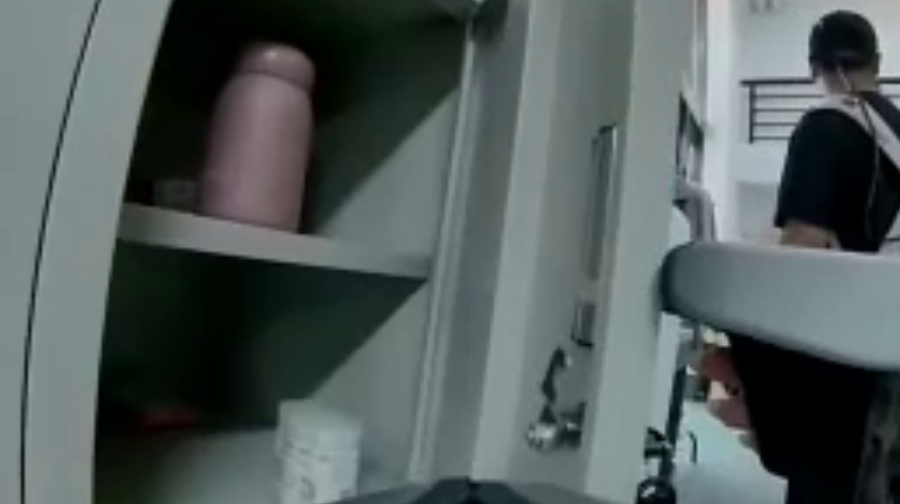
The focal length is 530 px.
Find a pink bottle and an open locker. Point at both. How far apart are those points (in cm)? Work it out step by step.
Pink bottle: at (257, 138), depth ~ 35.1 cm
Open locker: at (271, 285), depth ~ 57.5 cm
Gap across the image ~ 14.9 cm
Depth gap = 57.5 - 35.1 = 22.4 cm
Distance = sqrt(gap across the image**2 + depth gap**2) = sqrt(14.9**2 + 22.4**2) = 26.9 cm
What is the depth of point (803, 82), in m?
5.378
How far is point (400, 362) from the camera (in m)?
0.462
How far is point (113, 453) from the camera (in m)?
0.385
